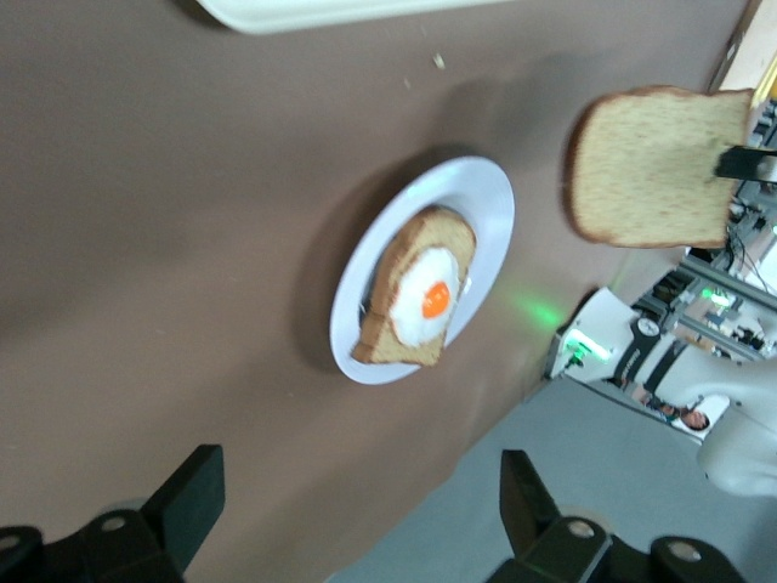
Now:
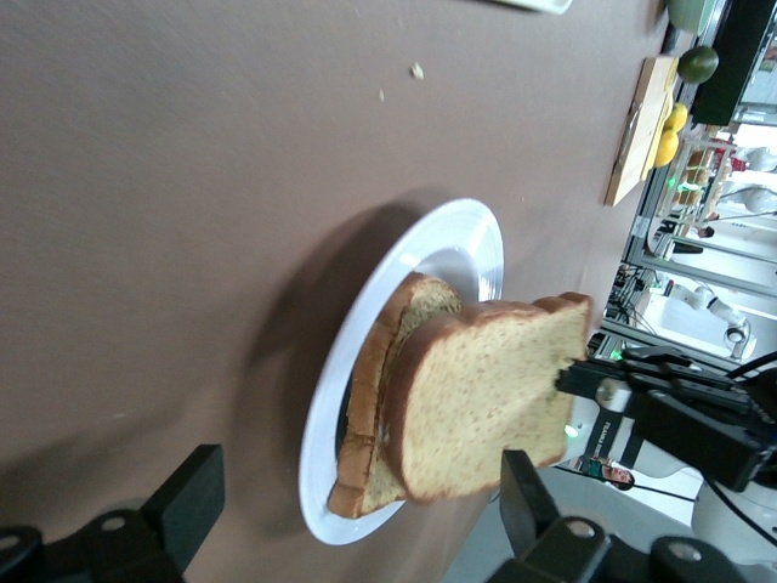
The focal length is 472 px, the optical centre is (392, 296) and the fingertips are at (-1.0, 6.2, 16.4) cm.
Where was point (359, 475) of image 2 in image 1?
[372, 337]
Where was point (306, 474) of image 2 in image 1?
[335, 330]
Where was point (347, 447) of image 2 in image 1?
[366, 320]
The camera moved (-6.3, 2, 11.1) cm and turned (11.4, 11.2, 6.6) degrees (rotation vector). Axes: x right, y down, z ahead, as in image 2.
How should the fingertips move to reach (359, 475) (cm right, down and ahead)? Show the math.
Match in image 1: (372, 337)
Lens distortion: small
Without the rotation = (372, 337) rotated by (-11.4, -11.2, -6.6) degrees = (286, 445)
Disparity in x = 286 - 359 = -73 px
Pixels from centre = 286 - 392 = -106 px
Depth = (focal length · move right - pixels from centre · move ahead) / disparity = (472 · (-6.3) - (-106) · 11.1) / (-73) = (-2973.6 - (-1176.6)) / (-73) = -1797 / (-73) = 24.6 cm
Right of the camera = (x - centre x) · depth / focal length = (359 - 392) · 24.6 / 472 = -1.7 cm
Down from the camera = (y - centre y) · depth / focal length = (475 - 296) · 24.6 / 472 = 9.3 cm
Offset = (right, down, depth) - fingertips = (-1.7, 9.3, 24.6) - (-1.0, 6.2, 16.4) = (-0.7, 3.1, 8.2) cm
Would closing now pinch that exact spot? no
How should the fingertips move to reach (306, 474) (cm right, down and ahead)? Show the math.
Match in image 1: (335, 330)
Lens distortion: small
Without the rotation = (335, 330) rotated by (-11.4, -11.2, -6.6) degrees = (244, 444)
Disparity in x = 244 - 306 = -62 px
Pixels from centre = 244 - 392 = -148 px
Depth = (focal length · move right - pixels from centre · move ahead) / disparity = (472 · (-6.3) - (-148) · 11.1) / (-62) = (-2973.6 - (-1642.8)) / (-62) = -1330.8 / (-62) = 21.5 cm
Right of the camera = (x - centre x) · depth / focal length = (306 - 392) · 21.5 / 472 = -3.9 cm
Down from the camera = (y - centre y) · depth / focal length = (474 - 296) · 21.5 / 472 = 8.1 cm
Offset = (right, down, depth) - fingertips = (-3.9, 8.1, 21.5) - (-1.0, 6.2, 16.4) = (-2.9, 1.9, 5.1) cm
Would closing now pinch that exact spot? no
